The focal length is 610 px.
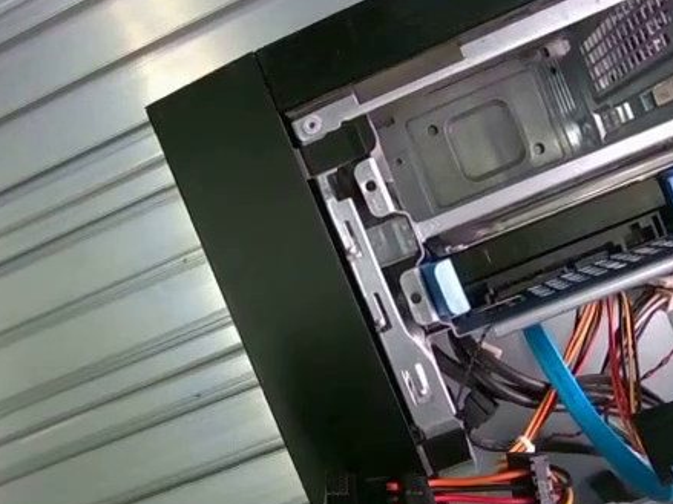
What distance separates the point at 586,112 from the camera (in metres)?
0.322

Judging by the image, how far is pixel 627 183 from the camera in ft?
0.590

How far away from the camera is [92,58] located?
0.361 m

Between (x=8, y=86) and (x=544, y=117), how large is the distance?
1.034ft

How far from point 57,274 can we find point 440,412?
28.3cm

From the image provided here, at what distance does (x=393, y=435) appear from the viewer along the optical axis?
171 mm

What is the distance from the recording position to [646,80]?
248mm

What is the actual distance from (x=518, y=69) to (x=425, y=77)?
180 millimetres

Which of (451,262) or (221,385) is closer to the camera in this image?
(451,262)

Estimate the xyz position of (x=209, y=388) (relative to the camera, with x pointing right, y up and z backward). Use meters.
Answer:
(-0.076, -0.082, -0.362)

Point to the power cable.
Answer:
(491, 500)

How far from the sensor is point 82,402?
37.1cm

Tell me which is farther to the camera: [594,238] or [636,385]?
[636,385]

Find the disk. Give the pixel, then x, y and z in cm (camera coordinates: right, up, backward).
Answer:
(567, 270), at (7.0, -0.6, -18.3)

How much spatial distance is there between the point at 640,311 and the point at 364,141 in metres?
0.203

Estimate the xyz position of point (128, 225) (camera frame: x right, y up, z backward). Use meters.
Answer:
(-0.125, 0.016, -0.364)

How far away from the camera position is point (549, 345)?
0.738ft

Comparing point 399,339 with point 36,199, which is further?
point 36,199

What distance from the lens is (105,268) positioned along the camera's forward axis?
1.202 feet
